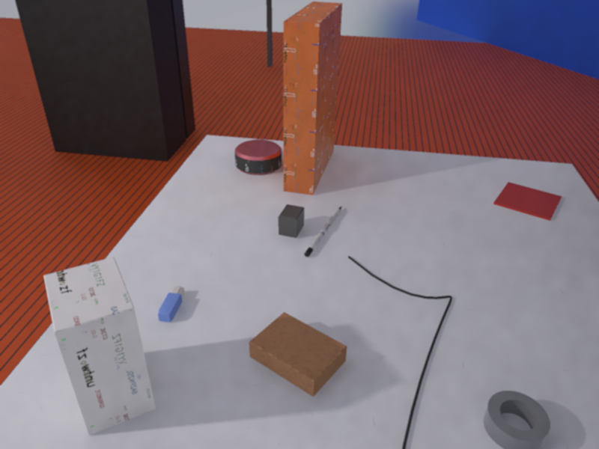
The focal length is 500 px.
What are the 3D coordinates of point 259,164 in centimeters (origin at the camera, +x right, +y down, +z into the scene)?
(-7.0, -10.5, 86.5)

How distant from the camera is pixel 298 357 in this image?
495 mm

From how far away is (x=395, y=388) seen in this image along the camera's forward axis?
0.494 metres

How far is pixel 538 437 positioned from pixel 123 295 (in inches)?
14.70

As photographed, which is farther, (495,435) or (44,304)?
(44,304)

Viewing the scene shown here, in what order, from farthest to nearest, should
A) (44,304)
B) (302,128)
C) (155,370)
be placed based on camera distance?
(44,304) > (302,128) > (155,370)

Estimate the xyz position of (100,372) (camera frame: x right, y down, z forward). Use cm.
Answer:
(-16.6, 12.3, 41.6)

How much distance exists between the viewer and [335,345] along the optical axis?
51.0cm

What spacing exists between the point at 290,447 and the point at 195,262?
297 millimetres

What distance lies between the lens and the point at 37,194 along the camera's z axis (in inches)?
85.20

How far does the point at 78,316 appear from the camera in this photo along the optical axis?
39.0cm

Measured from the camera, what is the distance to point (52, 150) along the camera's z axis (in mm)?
2553

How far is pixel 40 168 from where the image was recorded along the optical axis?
7.801 feet

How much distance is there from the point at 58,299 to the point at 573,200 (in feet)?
2.551

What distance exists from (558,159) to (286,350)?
2501 millimetres

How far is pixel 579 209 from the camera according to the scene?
0.798 meters

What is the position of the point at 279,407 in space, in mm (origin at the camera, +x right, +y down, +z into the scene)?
(-19, 174, 473)

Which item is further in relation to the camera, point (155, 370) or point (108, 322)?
point (155, 370)

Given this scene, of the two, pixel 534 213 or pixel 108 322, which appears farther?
pixel 534 213

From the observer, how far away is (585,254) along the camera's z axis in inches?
27.36

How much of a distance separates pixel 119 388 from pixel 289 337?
0.560 ft

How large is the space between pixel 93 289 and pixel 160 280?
0.211m

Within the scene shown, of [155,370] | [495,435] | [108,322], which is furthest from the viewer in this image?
[155,370]
